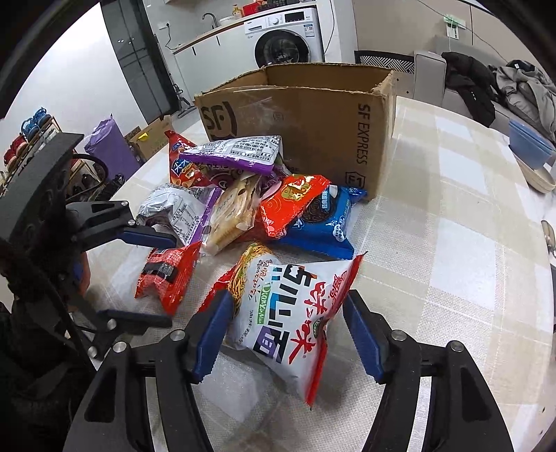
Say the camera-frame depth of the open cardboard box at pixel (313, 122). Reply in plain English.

It's roughly 15.8 cm from the lens.

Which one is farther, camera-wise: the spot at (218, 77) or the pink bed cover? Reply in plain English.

The camera can't see the pink bed cover from here.

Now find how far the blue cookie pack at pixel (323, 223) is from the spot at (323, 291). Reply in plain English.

~8.2 cm

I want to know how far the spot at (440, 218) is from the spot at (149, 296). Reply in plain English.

About 32.3 cm, straight-line.

